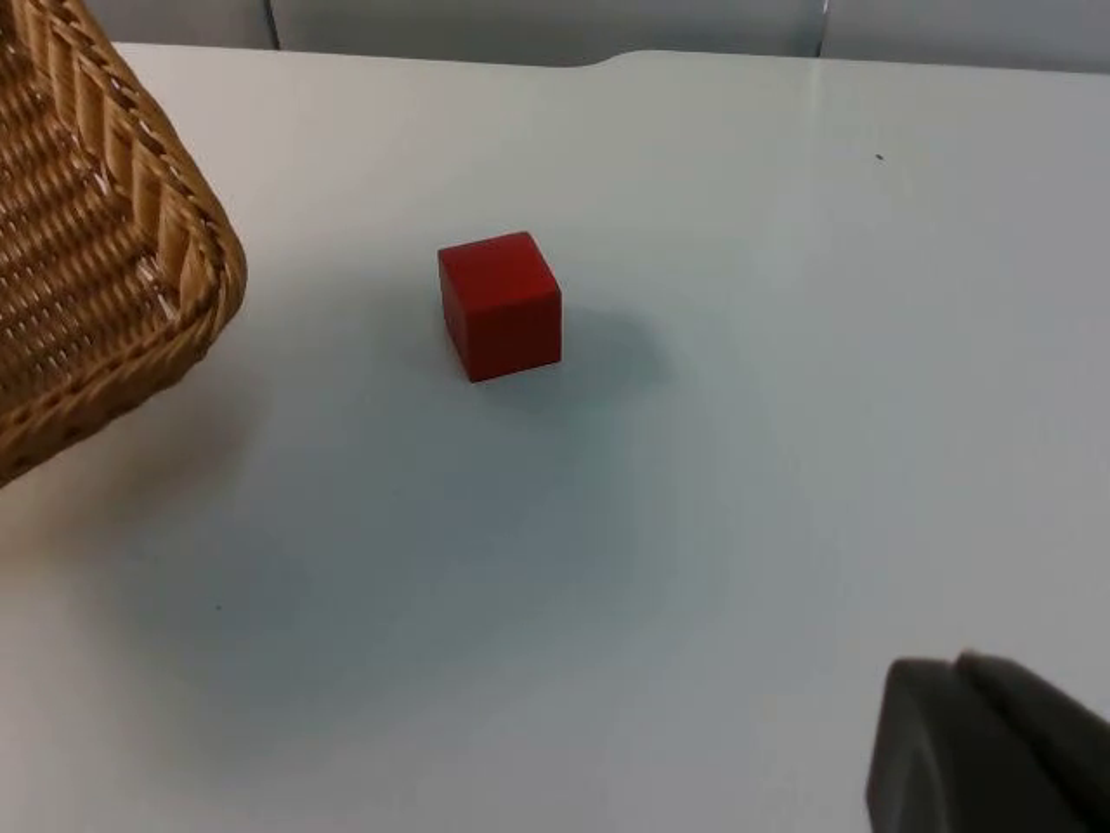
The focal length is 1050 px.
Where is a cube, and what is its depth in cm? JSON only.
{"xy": [500, 308], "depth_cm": 50.2}
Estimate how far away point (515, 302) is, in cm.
50.3
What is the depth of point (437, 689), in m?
0.422
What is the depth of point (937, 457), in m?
0.501
